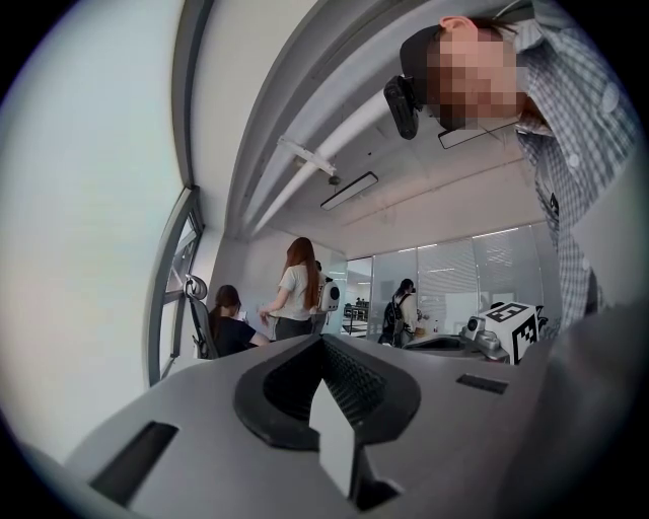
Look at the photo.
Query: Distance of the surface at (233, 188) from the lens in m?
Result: 1.32
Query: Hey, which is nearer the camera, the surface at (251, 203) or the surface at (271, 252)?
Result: surface at (251, 203)
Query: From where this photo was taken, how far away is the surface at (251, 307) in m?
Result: 2.77
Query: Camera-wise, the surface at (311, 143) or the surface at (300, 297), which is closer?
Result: surface at (300, 297)
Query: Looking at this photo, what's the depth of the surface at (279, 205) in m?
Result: 1.55
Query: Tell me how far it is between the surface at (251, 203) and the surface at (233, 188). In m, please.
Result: 0.27
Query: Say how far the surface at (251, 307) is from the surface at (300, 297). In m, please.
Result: 2.10
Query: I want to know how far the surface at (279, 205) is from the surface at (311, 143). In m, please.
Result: 1.01
